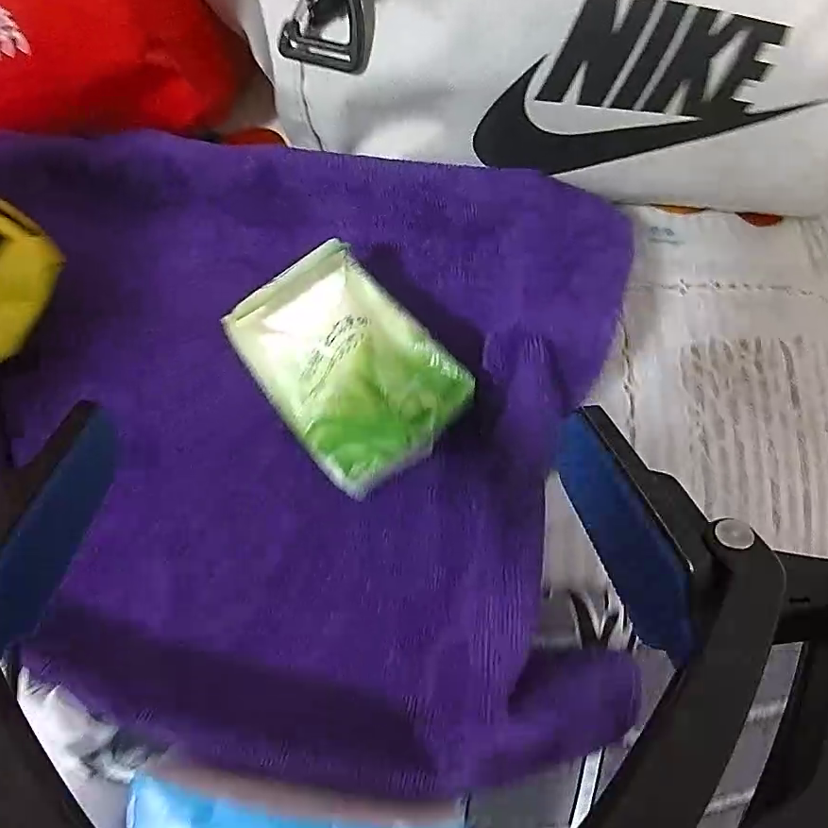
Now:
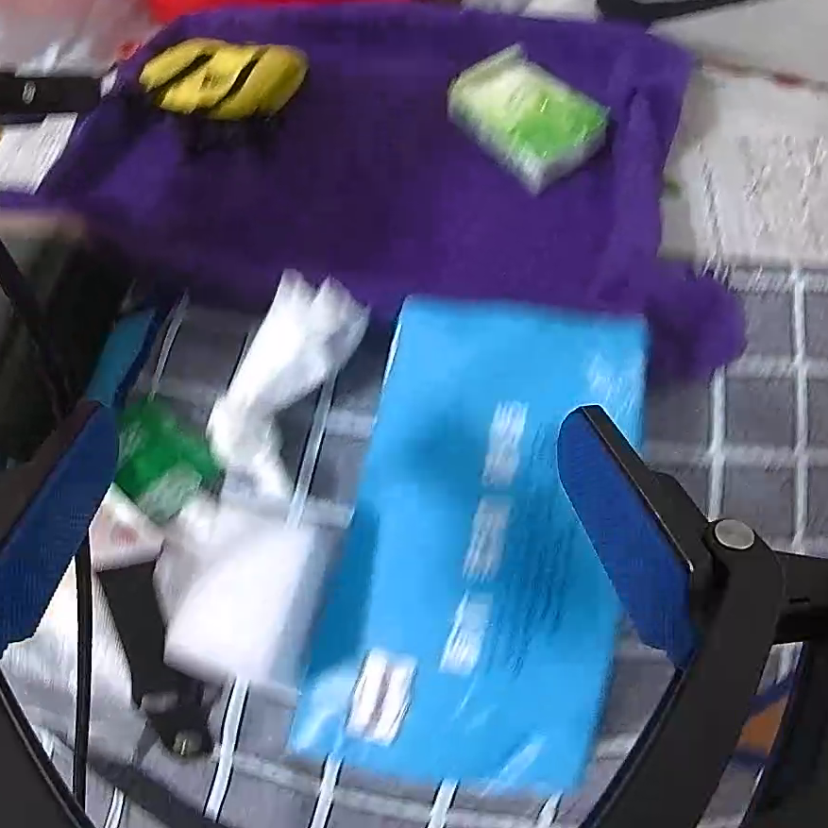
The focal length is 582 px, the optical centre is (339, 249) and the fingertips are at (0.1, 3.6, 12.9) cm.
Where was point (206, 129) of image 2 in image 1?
out of view
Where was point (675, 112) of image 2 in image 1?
[598, 355]
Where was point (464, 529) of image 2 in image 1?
out of view
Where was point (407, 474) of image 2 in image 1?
out of view
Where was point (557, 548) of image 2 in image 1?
out of view
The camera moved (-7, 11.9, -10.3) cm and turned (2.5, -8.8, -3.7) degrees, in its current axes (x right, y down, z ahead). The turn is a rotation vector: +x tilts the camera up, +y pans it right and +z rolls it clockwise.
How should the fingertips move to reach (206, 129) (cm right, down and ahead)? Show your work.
Match in image 1: out of view, so can't triangulate
Depth by eye ≈ 34.6 cm
Right of the camera ≈ -8.2 cm
Down from the camera ≈ -7.4 cm
Offset = (right, down, depth) - fingertips = (-8.2, -7.4, 34.6) - (0.1, 3.6, 12.9) = (-8.3, -11.0, 21.7) cm
If I closed now, would that point be between the fingertips? no
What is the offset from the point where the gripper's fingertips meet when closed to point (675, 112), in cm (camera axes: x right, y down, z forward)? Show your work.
Match in image 1: (598, 355)
Lens distortion: too large to triangulate
Depth by eye ≈ 25.3 cm
Right of the camera ≈ 17.0 cm
Down from the camera ≈ -6.9 cm
Offset = (right, down, depth) - fingertips = (17.0, -6.9, 25.3) - (0.1, 3.6, 12.9) = (16.9, -10.5, 12.4) cm
If I closed now, would that point be between the fingertips? no
